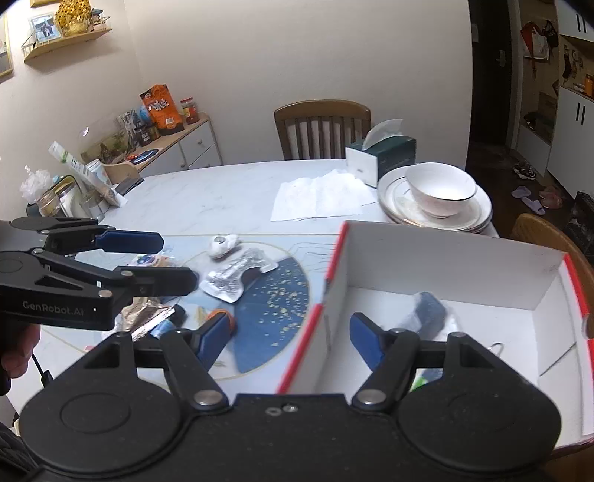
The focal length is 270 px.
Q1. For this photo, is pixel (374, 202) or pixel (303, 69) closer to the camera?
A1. Pixel (374, 202), it seems.

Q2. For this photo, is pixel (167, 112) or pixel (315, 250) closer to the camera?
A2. Pixel (315, 250), it seems.

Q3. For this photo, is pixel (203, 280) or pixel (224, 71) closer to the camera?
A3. Pixel (203, 280), it seems.

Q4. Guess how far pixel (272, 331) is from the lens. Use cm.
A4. The depth is 33.6 centimeters.

